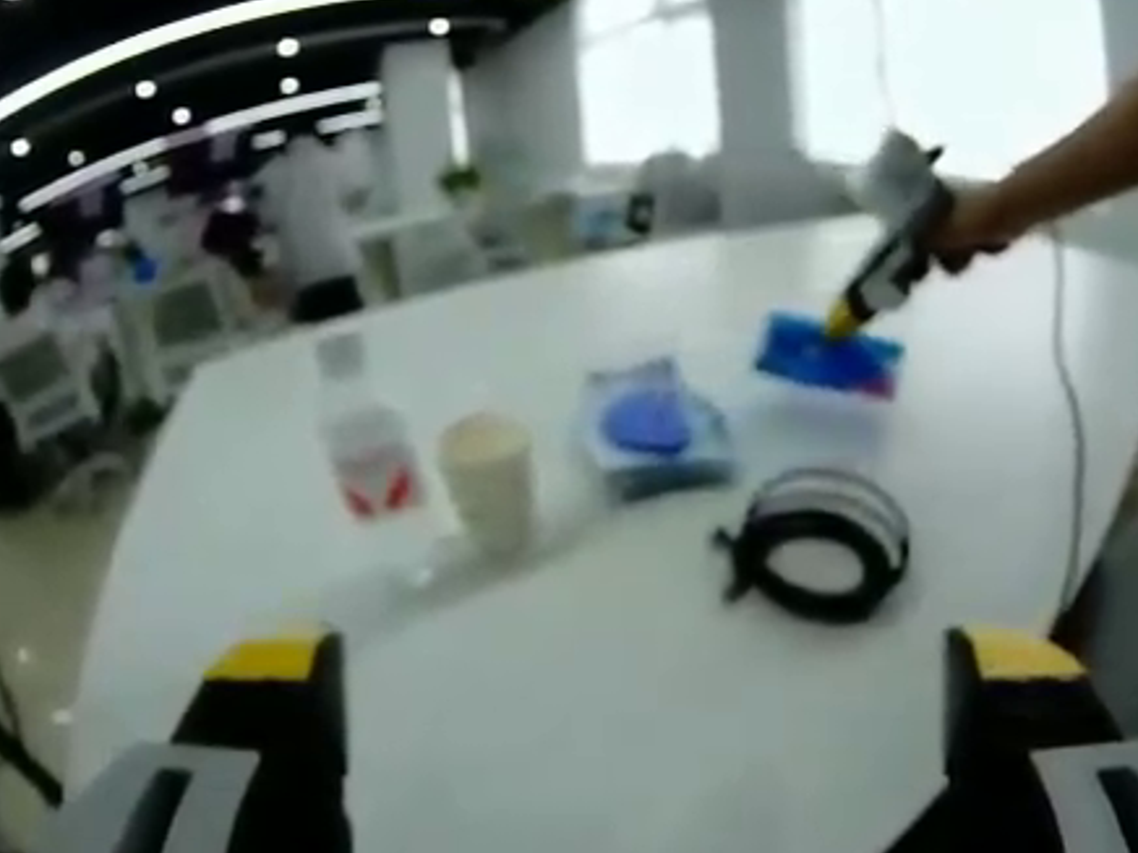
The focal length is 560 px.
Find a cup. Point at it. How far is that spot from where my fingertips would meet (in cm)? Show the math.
Where the fingertips would meet: pixel (626, 619), depth ≈ 12.4 cm
Cup: pixel (486, 460), depth ≈ 33.6 cm
Ahead = object depth - fingertip depth = 33.6 - 12.4 = 21.2 cm
Right of the fingertips ≈ -9.1 cm
Down from the fingertips ≈ -1.6 cm
Distance = √(ahead² + right² + down²) = √(21.2² + (-9.1)² + (-1.6)²) = 23.1 cm
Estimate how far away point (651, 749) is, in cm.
22.9
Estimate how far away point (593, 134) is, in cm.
428.2
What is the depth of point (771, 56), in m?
2.675
